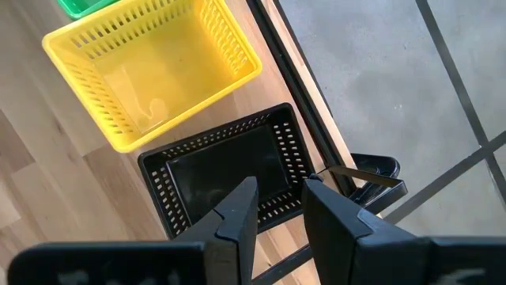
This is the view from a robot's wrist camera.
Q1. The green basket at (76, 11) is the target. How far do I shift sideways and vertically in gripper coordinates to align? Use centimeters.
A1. Left by 18.7 centimeters, up by 8.9 centimeters

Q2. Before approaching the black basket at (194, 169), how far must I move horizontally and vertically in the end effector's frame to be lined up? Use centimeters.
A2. Left by 8.5 centimeters, down by 8.0 centimeters

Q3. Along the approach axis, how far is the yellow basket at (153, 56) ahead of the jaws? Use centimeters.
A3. 20.9 centimeters

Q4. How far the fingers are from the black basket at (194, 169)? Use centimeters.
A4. 21.2 centimeters

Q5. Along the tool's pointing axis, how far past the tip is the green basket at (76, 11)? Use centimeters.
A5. 17.9 centimeters

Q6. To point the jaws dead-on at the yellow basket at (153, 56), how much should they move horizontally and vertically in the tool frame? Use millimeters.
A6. Left by 128 millimeters, up by 46 millimeters

